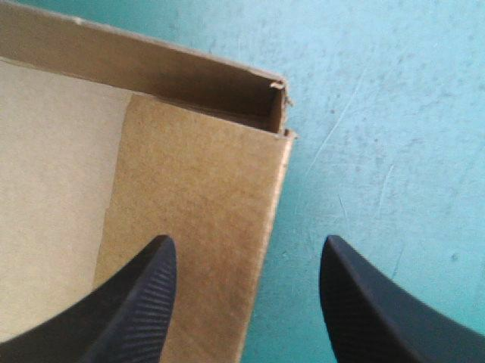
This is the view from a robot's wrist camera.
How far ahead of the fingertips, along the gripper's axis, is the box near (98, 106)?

12.2 cm forward.

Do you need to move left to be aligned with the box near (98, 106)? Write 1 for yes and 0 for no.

1

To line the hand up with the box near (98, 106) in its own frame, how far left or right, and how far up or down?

8.8 cm left, then 2.6 cm up.

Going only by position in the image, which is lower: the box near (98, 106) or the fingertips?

The fingertips.

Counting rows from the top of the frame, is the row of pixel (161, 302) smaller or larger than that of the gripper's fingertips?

Larger.

